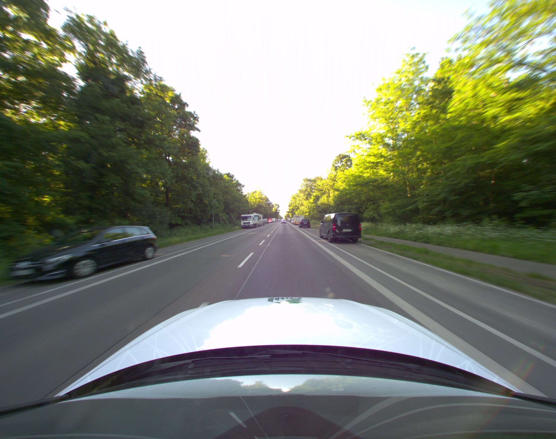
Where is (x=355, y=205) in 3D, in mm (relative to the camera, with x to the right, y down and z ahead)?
(11180, -1947, 31560)

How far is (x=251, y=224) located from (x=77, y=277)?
112 ft

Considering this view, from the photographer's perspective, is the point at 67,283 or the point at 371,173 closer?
the point at 67,283

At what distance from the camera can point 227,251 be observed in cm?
1050

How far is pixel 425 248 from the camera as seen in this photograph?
31.2 ft

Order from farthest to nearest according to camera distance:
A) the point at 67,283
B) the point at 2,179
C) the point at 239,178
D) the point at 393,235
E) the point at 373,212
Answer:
the point at 239,178, the point at 373,212, the point at 393,235, the point at 2,179, the point at 67,283

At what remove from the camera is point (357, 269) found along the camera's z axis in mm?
6244

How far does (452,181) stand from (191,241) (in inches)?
743

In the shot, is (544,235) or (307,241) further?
(307,241)

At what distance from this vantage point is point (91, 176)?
14137 millimetres

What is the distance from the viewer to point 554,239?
7384 millimetres

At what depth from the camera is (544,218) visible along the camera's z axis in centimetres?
1020

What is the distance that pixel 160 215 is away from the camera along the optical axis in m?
21.3

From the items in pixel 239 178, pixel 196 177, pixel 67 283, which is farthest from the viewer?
pixel 239 178

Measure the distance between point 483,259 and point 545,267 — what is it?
1511mm

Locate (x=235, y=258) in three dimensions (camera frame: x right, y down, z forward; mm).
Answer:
(-1834, 1593, 8282)

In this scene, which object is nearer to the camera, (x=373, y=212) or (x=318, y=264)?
(x=318, y=264)

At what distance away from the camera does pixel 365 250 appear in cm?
1006

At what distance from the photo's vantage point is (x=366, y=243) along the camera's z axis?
12673 millimetres

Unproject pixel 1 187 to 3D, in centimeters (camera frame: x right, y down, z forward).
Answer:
(-1258, -136, 933)

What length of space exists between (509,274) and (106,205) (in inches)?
884

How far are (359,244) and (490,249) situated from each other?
18.0ft

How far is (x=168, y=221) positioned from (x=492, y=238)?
27126 millimetres
